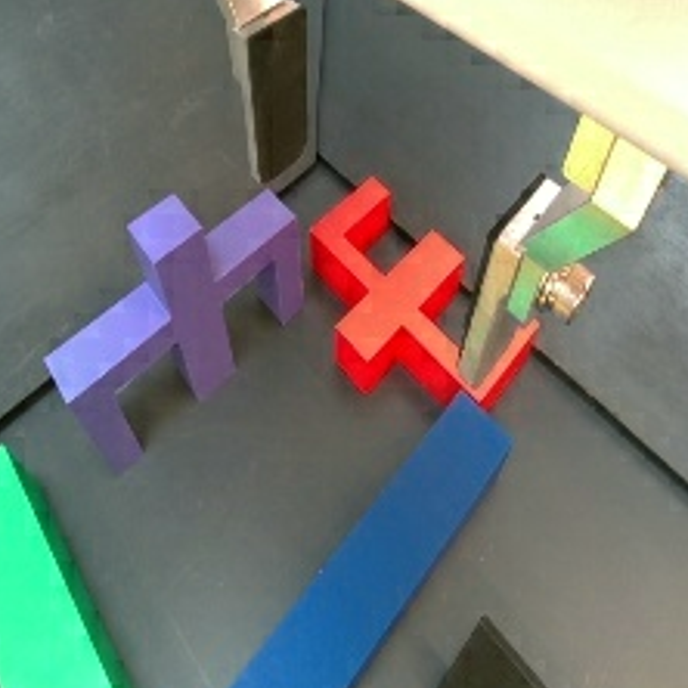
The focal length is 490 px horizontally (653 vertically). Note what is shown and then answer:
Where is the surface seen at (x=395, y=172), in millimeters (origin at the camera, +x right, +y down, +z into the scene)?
(42, -105, 395)

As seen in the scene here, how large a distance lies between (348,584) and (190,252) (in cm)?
15.3

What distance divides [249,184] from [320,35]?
0.121 metres

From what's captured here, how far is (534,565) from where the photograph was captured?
278mm

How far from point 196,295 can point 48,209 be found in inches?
5.07

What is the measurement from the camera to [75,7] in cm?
32.1

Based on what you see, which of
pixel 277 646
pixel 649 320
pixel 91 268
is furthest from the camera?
pixel 91 268

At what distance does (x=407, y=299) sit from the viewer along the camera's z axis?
329 millimetres

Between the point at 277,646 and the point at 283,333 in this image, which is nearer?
the point at 277,646

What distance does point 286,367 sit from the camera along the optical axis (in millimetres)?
339

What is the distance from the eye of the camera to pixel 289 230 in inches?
12.34

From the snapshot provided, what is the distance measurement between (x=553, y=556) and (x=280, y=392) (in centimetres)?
18.4

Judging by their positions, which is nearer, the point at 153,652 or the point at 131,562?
the point at 153,652

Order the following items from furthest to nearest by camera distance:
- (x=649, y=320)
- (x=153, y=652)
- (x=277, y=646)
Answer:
(x=649, y=320) → (x=153, y=652) → (x=277, y=646)

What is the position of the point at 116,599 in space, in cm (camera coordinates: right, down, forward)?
(-12.7, 10.7, 26.8)

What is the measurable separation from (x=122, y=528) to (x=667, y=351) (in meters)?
0.339

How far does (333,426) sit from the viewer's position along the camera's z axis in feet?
1.044

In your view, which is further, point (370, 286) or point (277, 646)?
point (370, 286)

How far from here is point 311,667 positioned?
0.723 feet

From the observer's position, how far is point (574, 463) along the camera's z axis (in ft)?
1.006

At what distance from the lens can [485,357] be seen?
14.2 centimetres

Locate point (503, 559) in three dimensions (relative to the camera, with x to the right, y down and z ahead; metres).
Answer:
(0.092, 0.093, 0.280)

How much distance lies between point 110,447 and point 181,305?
0.259 ft
